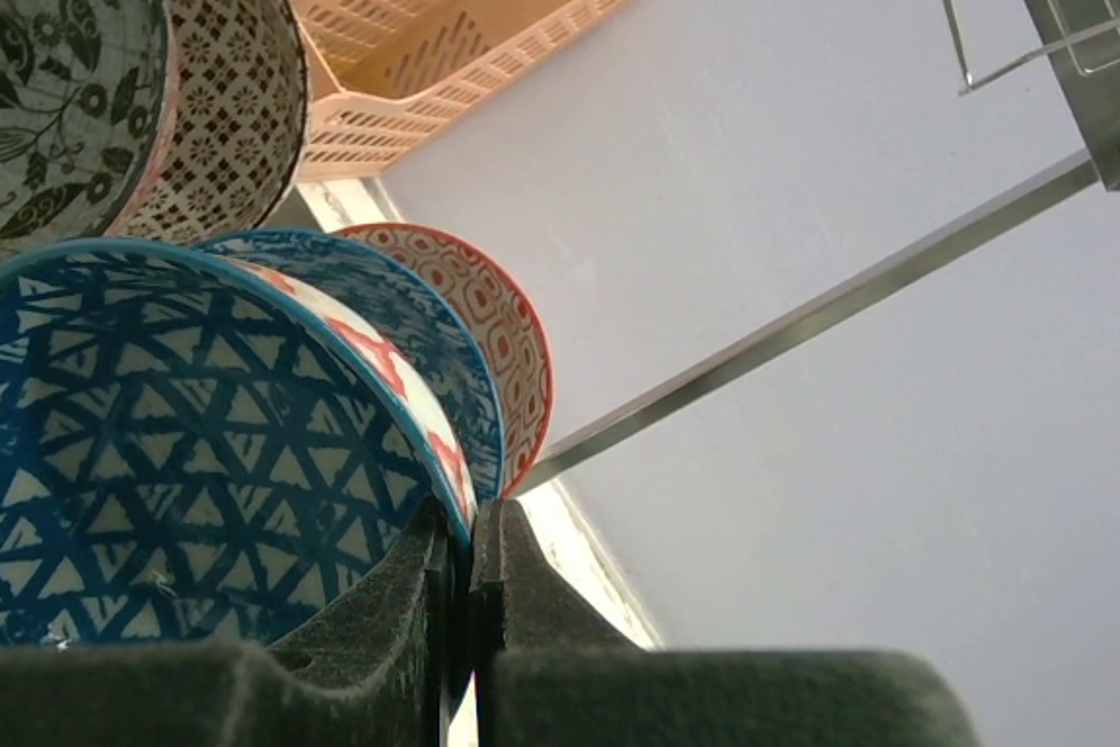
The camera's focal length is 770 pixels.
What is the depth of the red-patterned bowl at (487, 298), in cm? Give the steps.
Actual size ~ 9.1 cm
Edges: (407, 225), (545, 439)
Size in pixels = sqrt((545 - 407)**2 + (439 - 225)**2) = 255 px
Depth = focal length * actual size / size in pixels = 770 * 9.1 / 255 = 27.5 cm
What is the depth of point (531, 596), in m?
0.09
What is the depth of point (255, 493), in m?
0.17
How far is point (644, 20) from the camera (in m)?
0.60
